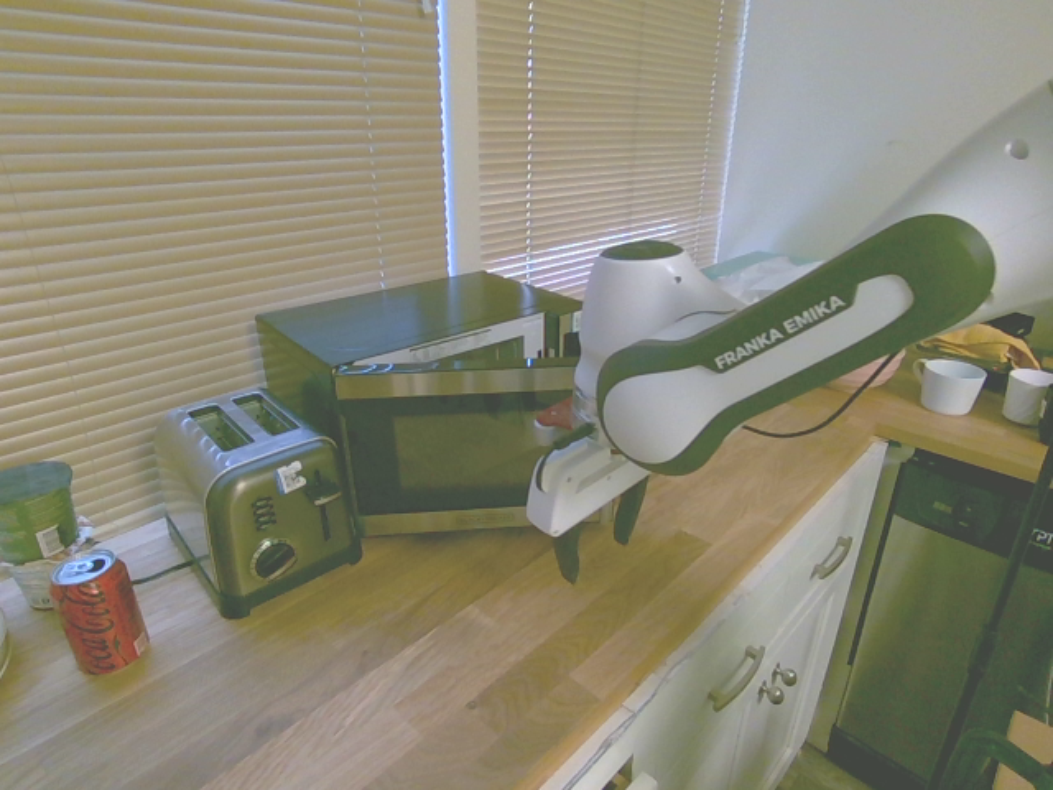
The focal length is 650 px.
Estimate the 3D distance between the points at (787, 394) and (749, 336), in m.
0.041
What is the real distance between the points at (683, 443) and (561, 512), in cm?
18.2
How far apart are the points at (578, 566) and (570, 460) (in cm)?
14.8
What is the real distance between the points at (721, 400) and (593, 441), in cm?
19.4
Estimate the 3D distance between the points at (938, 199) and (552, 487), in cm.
35.0
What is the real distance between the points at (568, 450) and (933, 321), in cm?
30.6
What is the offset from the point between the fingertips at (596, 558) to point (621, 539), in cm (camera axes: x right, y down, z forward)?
3.0, -1.7, 2.1
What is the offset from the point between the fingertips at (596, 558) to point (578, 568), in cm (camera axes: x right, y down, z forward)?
-2.3, -0.1, -4.4
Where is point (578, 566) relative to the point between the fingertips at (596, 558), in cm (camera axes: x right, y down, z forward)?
-2.3, -0.3, -4.6
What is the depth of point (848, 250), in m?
0.365
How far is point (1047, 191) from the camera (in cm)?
31.7
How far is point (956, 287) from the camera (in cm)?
32.9
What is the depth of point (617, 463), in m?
0.623
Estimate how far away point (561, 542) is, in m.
0.646
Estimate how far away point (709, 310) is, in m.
0.503
